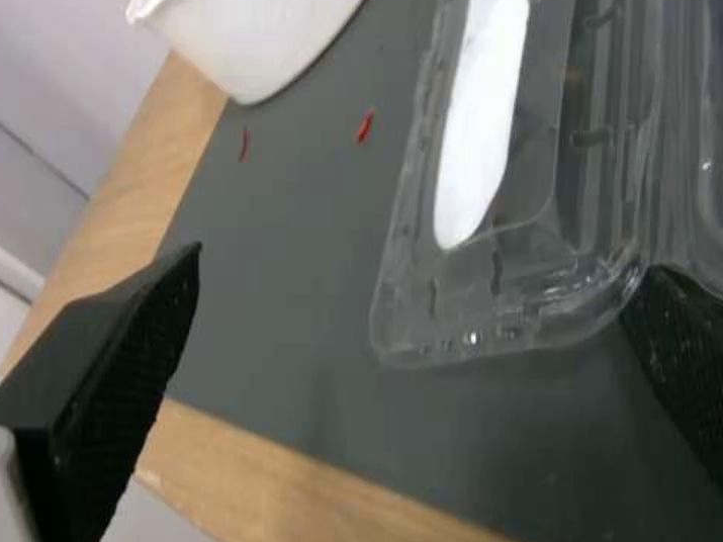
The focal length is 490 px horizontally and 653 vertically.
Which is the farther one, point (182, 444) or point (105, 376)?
point (182, 444)

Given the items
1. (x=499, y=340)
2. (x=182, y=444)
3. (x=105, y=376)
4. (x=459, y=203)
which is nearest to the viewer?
(x=105, y=376)

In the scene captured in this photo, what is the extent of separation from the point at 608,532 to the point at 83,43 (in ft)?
2.752

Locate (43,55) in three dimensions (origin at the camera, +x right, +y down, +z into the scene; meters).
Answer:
(-0.515, -0.263, 0.784)

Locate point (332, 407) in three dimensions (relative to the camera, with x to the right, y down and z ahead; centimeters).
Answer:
(-1.1, 3.9, 19.3)

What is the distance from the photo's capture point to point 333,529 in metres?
0.171

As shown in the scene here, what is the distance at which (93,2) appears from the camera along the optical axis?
73.0cm

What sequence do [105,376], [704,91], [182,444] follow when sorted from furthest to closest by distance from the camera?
1. [182,444]
2. [704,91]
3. [105,376]

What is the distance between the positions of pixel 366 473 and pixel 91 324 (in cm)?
10.9

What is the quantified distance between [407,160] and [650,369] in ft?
0.436

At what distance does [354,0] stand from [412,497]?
24.2 cm

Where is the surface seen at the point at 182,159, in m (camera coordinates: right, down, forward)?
(-0.159, -0.074, 0.435)

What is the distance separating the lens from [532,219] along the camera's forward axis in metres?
0.151

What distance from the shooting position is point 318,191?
0.860 feet

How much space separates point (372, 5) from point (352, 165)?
10.7 cm

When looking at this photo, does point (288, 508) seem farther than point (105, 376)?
Yes

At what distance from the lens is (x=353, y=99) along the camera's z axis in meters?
0.277

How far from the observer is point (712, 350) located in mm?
87

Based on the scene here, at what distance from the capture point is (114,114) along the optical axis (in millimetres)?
788

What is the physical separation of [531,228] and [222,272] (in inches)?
7.78

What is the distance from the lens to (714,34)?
0.434ft

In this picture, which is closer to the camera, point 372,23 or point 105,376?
point 105,376

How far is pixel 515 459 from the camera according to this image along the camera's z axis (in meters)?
0.138
